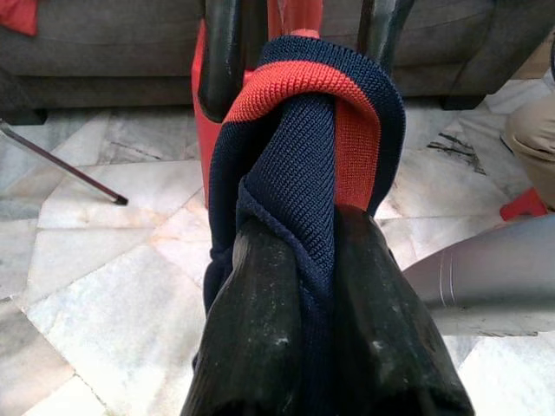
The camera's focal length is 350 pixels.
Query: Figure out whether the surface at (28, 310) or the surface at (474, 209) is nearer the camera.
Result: The surface at (28, 310) is nearer.
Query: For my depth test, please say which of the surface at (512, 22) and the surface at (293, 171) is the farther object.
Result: Probably the surface at (512, 22).
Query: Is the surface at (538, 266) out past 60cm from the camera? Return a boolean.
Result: False
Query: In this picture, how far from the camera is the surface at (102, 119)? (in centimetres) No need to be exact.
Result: Approximately 121cm.
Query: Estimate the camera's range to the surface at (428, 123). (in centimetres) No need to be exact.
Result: It's 122cm away.
